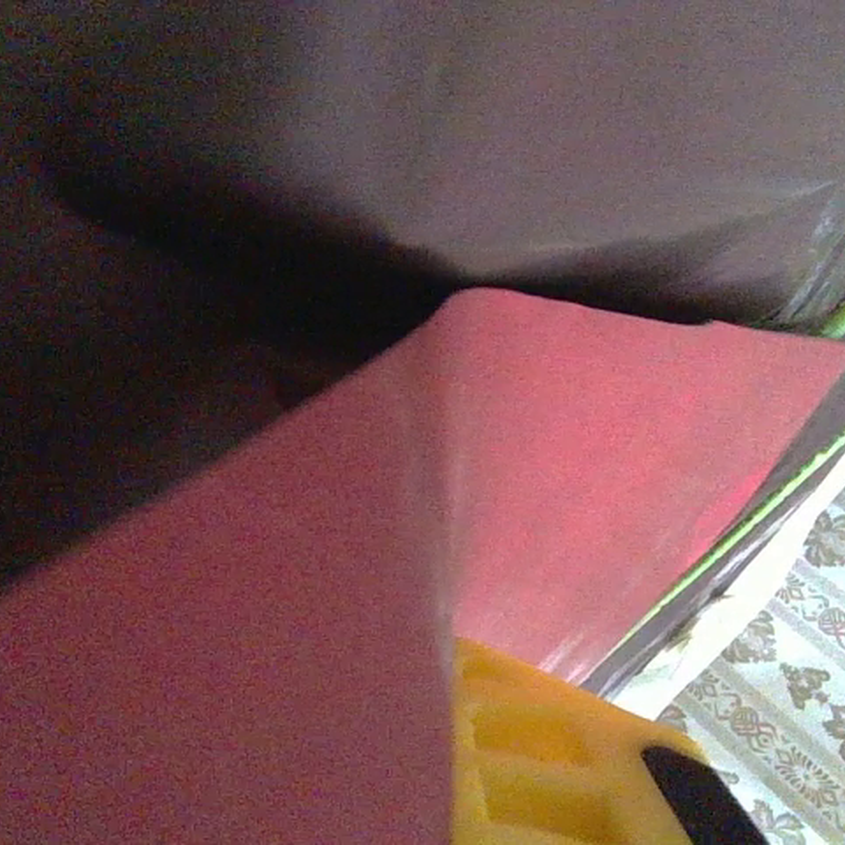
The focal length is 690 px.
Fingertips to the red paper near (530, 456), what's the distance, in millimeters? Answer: approx. 41 mm
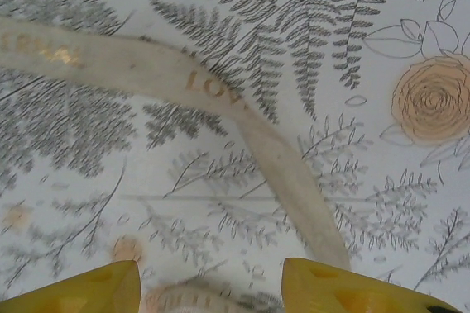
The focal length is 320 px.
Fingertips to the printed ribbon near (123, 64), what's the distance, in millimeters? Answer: approx. 110 mm
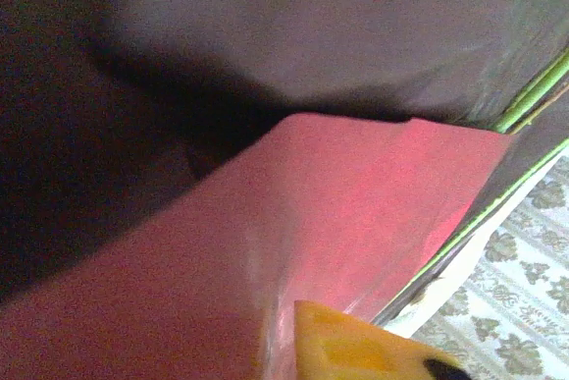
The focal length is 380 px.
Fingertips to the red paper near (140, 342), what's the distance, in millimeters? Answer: approx. 31 mm
